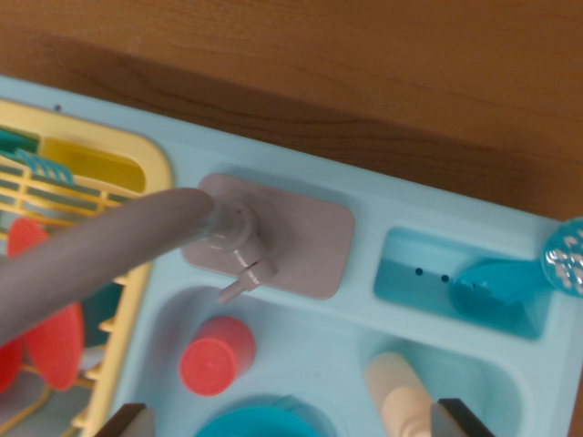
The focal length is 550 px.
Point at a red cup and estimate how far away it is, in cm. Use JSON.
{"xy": [219, 354], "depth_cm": 30.1}
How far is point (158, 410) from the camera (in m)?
0.343
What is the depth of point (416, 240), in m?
0.332
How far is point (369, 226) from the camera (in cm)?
29.8
